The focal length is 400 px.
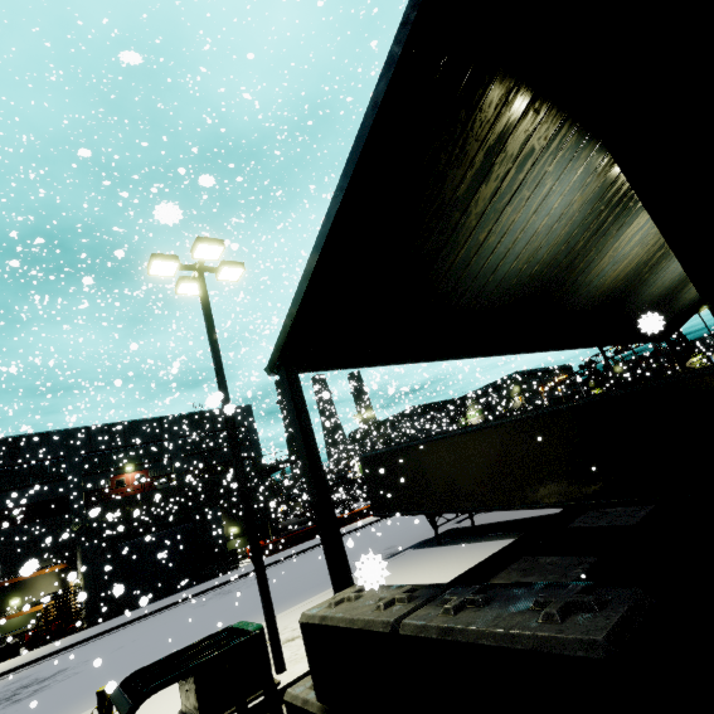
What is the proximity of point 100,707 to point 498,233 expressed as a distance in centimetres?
1063

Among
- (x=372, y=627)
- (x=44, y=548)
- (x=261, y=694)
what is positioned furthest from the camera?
(x=44, y=548)

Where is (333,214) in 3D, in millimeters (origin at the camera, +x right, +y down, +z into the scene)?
(-329, -1987, 5581)

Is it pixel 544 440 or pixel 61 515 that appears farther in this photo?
pixel 61 515

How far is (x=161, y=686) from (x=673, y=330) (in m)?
26.1

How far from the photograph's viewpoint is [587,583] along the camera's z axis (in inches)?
126

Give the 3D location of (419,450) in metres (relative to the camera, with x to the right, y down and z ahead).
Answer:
(2.48, 3.63, 15.83)

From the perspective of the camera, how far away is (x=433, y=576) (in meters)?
11.6

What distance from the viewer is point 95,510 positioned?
375cm

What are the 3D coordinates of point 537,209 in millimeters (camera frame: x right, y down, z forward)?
(3496, -2867, 7719)

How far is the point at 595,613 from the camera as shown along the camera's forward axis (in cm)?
269

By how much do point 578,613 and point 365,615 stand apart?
2248 millimetres

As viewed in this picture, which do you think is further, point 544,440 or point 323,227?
point 544,440

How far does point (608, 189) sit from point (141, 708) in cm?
1502

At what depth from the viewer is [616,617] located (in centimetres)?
255

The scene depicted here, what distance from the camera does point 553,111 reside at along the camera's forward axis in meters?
6.14

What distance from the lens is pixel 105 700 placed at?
674cm

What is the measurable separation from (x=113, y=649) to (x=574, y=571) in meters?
19.0

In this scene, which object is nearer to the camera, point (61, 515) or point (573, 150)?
point (573, 150)

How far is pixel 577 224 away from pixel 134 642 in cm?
2274

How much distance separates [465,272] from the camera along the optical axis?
8.01m

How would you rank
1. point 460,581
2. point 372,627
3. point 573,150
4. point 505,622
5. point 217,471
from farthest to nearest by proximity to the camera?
point 217,471 > point 460,581 > point 573,150 > point 372,627 > point 505,622

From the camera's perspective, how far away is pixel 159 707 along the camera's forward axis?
8637 millimetres
